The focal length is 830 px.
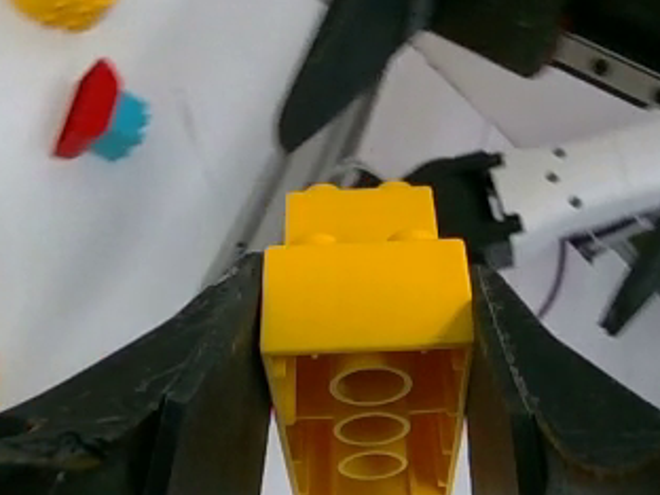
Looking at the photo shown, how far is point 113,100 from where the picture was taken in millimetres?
519

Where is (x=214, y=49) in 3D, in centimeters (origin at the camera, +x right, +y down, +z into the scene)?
(-8.9, -15.4, 64.8)

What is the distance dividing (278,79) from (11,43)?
0.221 m

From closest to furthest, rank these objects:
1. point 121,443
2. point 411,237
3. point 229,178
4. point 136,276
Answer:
point 121,443 → point 411,237 → point 136,276 → point 229,178

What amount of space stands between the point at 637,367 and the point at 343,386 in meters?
0.816

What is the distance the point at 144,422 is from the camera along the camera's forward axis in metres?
0.080

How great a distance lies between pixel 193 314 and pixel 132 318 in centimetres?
40.6

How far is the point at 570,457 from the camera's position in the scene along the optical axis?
0.063 m

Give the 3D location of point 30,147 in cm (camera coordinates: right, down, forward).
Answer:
(-17.8, -6.1, 50.9)

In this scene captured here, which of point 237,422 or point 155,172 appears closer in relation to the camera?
point 237,422

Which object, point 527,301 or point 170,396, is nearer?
point 170,396

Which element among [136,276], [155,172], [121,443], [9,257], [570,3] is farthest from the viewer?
[155,172]

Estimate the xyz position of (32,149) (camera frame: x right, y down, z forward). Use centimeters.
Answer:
(-17.6, -5.9, 50.9)

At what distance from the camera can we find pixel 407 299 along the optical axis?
0.125 metres

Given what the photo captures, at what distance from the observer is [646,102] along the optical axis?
0.755ft

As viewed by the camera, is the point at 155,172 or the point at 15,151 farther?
the point at 155,172

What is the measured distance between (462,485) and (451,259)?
1.791 ft

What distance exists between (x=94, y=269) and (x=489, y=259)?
242mm

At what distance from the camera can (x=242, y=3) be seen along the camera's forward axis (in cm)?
69.1

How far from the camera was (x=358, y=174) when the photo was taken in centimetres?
69.0

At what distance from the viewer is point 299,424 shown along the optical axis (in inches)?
5.79

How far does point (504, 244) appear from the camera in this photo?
20.52 inches

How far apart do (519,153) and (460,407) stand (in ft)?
1.372
